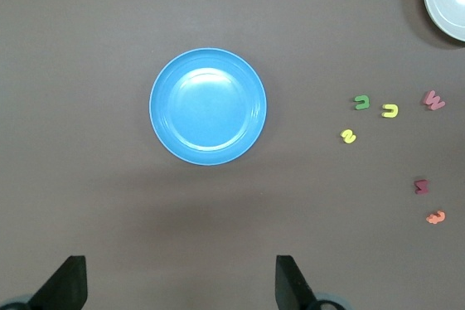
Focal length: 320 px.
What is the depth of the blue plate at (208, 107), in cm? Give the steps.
Physical size ≈ 19.8 cm
Edge pixels: (208, 48), (208, 165)
Apparent size = 165 - 48 = 117 px
Depth = focal length * physical size / apparent size = 320 * 19.8 / 117 = 54.2 cm
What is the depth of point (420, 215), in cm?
59.8
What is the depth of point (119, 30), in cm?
54.5
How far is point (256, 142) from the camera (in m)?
0.576
